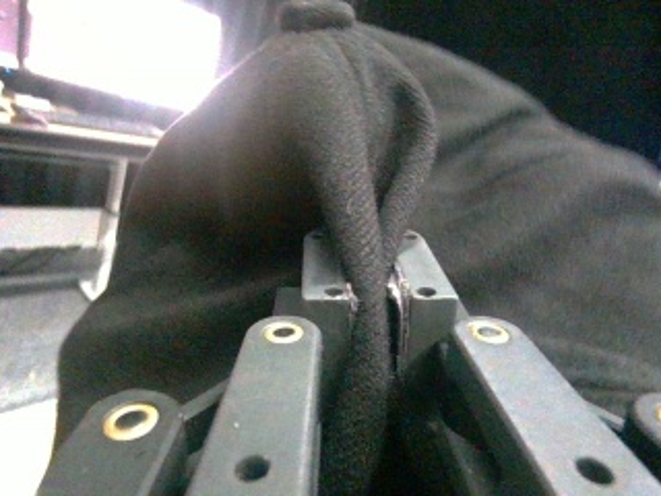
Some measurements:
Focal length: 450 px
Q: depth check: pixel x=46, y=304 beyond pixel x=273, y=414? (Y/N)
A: Y
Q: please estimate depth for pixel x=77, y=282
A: 6.2 ft
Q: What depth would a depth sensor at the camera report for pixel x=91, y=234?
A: 5.7 ft
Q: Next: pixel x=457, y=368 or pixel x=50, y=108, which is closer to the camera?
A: pixel x=457, y=368
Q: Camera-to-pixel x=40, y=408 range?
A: 4.1 ft
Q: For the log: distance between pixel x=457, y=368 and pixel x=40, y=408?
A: 5.0 ft
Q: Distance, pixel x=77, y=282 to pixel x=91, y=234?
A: 1.0 ft
